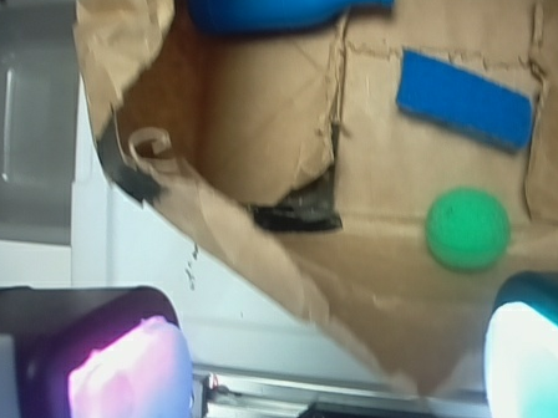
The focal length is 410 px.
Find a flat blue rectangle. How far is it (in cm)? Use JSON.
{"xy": [465, 100], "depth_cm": 20.6}
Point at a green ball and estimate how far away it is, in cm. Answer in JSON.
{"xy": [467, 228], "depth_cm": 19.1}
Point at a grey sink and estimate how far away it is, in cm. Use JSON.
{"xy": [6, 126], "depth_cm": 35.8}
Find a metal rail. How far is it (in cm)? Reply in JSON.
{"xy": [316, 397], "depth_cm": 23.7}
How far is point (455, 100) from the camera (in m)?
0.21
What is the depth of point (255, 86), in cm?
24.2
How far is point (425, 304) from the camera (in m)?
0.17
